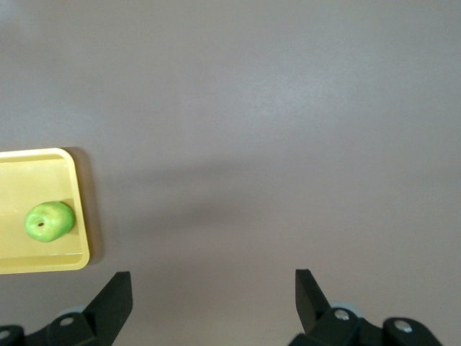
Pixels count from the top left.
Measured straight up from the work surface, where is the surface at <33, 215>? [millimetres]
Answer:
65 millimetres
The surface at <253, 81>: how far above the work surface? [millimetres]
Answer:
0 millimetres
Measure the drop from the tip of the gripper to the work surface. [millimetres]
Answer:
413 millimetres
